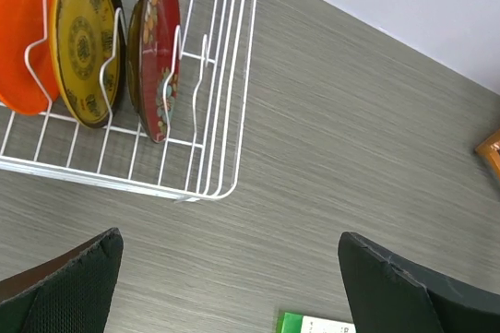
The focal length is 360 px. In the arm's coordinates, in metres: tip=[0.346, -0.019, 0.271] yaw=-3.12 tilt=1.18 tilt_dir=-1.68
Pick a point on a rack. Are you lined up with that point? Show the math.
Rack: at (195, 164)
Where the gripper would land if lowered vertically: (161, 272)
Error right in the image ≈ 0.031 m
Error up in the image ≈ 0.121 m
Image right, in the arm's axes = (cos(yaw), sin(yaw)) = (cos(-3.12), sin(-3.12)) = (-1.000, -0.022)
Image up, in the arm's axes = (-sin(yaw), cos(yaw)) = (0.022, -1.000)
Move = error right × image right + error up × image up = 0.031 × (-1.000, -0.022) + 0.121 × (0.022, -1.000) = (-0.028, -0.122) m
Goal = tip + move = (0.346, -0.019) + (-0.028, -0.122) = (0.318, -0.141) m
Length of the move = √((-0.028)² + (-0.122)²) = 0.125 m
Lined up (within 0.02 m)? 0.125 ≥ 0.02, so no
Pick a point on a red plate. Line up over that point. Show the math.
Red plate: at (161, 7)
Where the gripper would land if lowered vertically: (161, 272)
Error right in the image ≈ -0.026 m
Error up in the image ≈ 0.229 m
Image right, in the arm's axes = (cos(yaw), sin(yaw)) = (cos(-3.12), sin(-3.12)) = (-1.000, -0.022)
Image up, in the arm's axes = (-sin(yaw), cos(yaw)) = (0.022, -1.000)
Move = error right × image right + error up × image up = -0.026 × (-1.000, -0.022) + 0.229 × (0.022, -1.000) = (0.031, -0.228) m
Goal = tip + move = (0.346, -0.019) + (0.031, -0.228) = (0.377, -0.247) m
Length of the move = √(0.031² + (-0.228)²) = 0.230 m
Lined up to begin with (within 0.02 m)? 0.230 ≥ 0.02, so no
